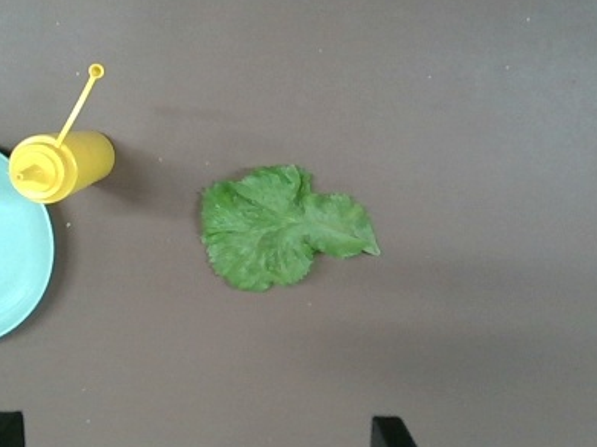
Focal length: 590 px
Q: To aim at the leaf near column 266, row 223, where should the TCP go, across and up or down? Use a full sentence.
A: The sideways and vertical offset from the gripper's axis to the leaf near column 266, row 223 is 3.7 centimeters to the right and 0.7 centimeters up.
Q: How far in front of the tool tip does the leaf near column 266, row 223 sit along the gripper's axis, ignoring sideways offset? Use a full sentence.
A: The forward distance from the fingertips along the gripper's pointing direction to the leaf near column 266, row 223 is 38.7 centimeters.
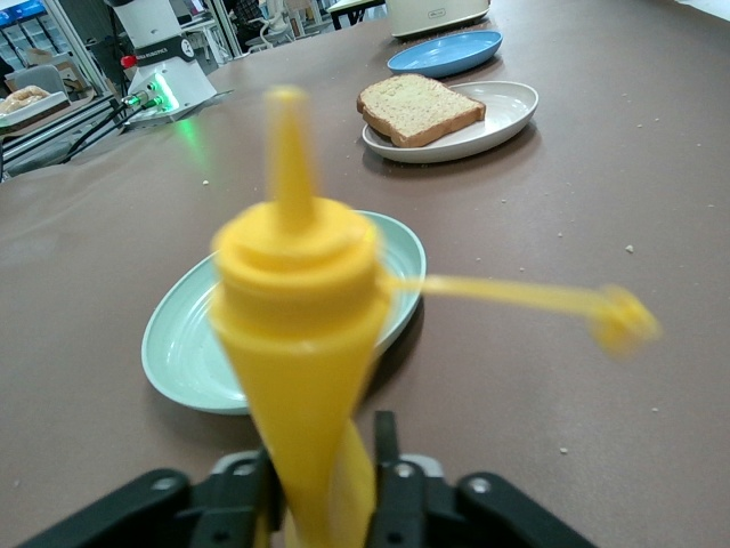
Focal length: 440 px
Q: To aim at the slice, where should the TCP go, across and up or down? Use a full sentence.
A: The sideways and vertical offset from the gripper's axis to the slice is 6.7 centimeters to the right and 21.4 centimeters up.
Q: How far in front of the tool tip does the slice sit along the gripper's axis, ignoring sideways offset? Use a full sentence.
A: The forward distance from the fingertips along the gripper's pointing direction to the slice is 38.5 centimeters.
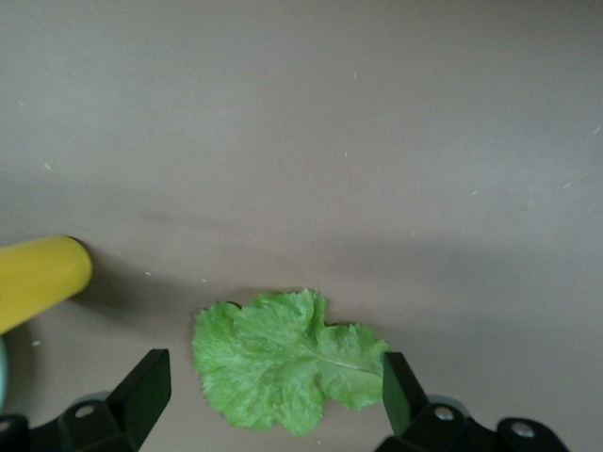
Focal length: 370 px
Q: To aim at the yellow squeeze bottle, where should the TCP go, across and up or down? Use a full sentence.
A: The sideways and vertical offset from the gripper's axis to the yellow squeeze bottle is 15.1 centimeters to the left and 2.5 centimeters up.
Q: How far in front of the tool tip does the yellow squeeze bottle sit along the gripper's axis, ignoring sideways offset? Use a full sentence.
A: The forward distance from the fingertips along the gripper's pointing direction to the yellow squeeze bottle is 6.9 centimeters.
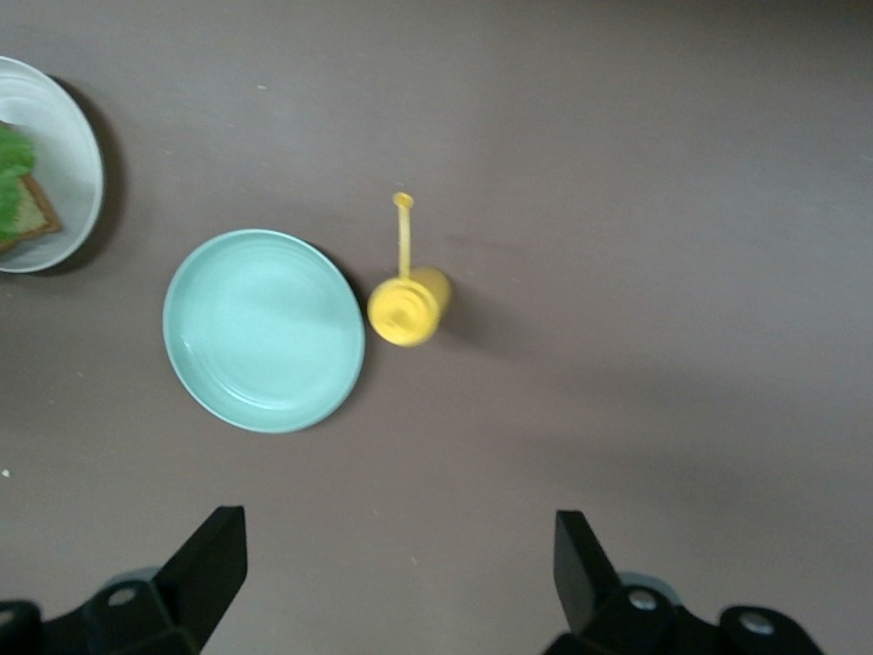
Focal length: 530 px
Q: To aim at the plate near column 262, row 317, where should the TCP go, across and up or down? Use a full sentence.
A: The sideways and vertical offset from the gripper's axis to the plate near column 262, row 317 is 16.2 centimeters to the left and 3.0 centimeters up.
Q: How far in front of the tool tip does the plate near column 262, row 317 sit along the gripper's axis, ignoring sideways offset? Use a full sentence.
A: The forward distance from the fingertips along the gripper's pointing direction to the plate near column 262, row 317 is 36.7 centimeters.
